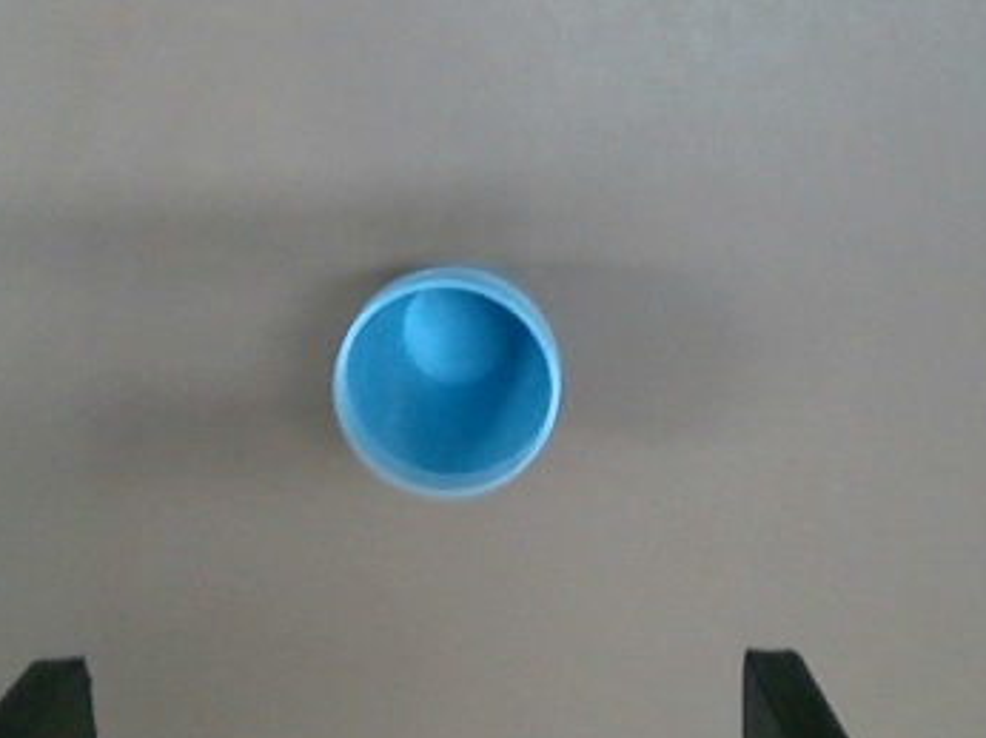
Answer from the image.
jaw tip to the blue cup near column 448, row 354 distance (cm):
31.0
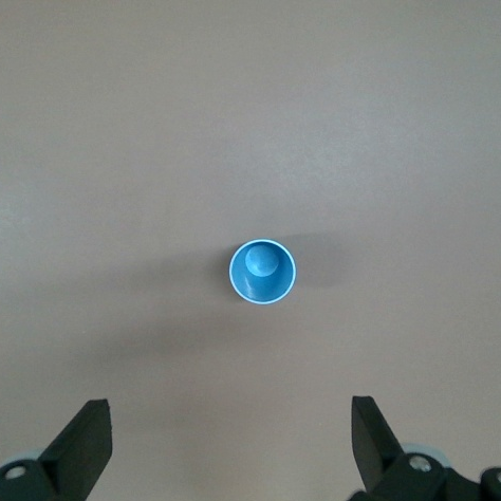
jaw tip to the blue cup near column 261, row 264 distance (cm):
42.2
